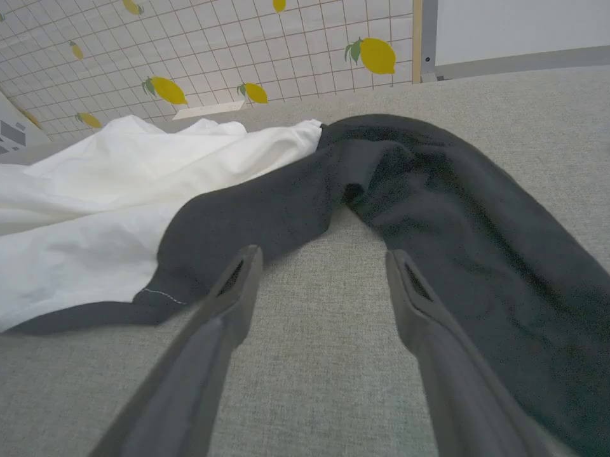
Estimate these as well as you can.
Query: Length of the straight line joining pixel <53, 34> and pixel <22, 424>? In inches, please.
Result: My estimate is 41.8 in.
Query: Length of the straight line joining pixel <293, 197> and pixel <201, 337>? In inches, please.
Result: My estimate is 5.3 in.
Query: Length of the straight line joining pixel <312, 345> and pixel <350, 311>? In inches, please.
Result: My estimate is 1.0 in.
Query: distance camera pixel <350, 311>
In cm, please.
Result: It's 15.9 cm away.
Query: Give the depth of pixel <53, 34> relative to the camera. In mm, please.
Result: Estimated at 826 mm.
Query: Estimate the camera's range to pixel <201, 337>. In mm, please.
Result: Pixel <201, 337> sits about 75 mm away.
